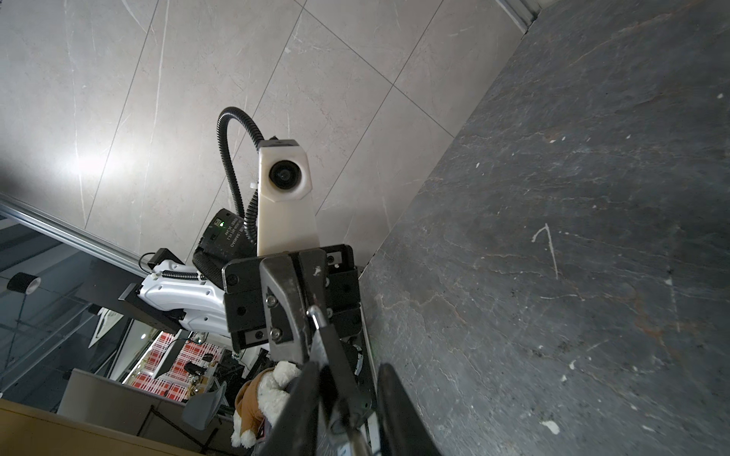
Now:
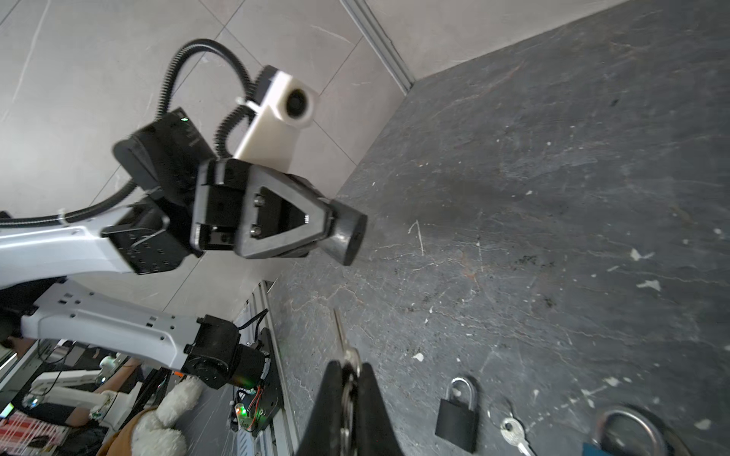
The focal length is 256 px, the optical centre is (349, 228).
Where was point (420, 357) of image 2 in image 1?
[553, 427]
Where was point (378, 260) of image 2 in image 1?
[486, 272]
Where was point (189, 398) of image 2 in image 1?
[296, 368]
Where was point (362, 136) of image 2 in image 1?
[459, 100]
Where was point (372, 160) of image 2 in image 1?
[474, 133]
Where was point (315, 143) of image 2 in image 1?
[402, 119]
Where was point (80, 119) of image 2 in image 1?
[197, 131]
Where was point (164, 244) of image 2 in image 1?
moved
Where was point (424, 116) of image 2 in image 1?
[558, 63]
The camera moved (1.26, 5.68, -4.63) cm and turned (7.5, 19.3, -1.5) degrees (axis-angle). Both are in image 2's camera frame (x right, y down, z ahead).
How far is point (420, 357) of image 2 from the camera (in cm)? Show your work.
Match in image 1: (553, 427)
Lens distortion: small, but non-square pixels can throw off triangulation
Estimated depth ≈ 28.4 cm
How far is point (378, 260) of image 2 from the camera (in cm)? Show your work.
Match in image 1: (486, 272)
Lens distortion: small
Corrected for the turn = (486, 272) rotated by (-7.5, -19.3, 1.5) degrees = (390, 303)
Shift in y = 303 − 260 = 43 px
Pixels from centre = 303 − 228 = 75 px
Depth = (focal length × move down − pixels from centre × move ahead) ÷ shift = (256 × 5.68 − 75 × (-4.63)) ÷ 43 = (1454.08 − (-347.25)) ÷ 43 = 1801.33 ÷ 43 = 41.9 cm
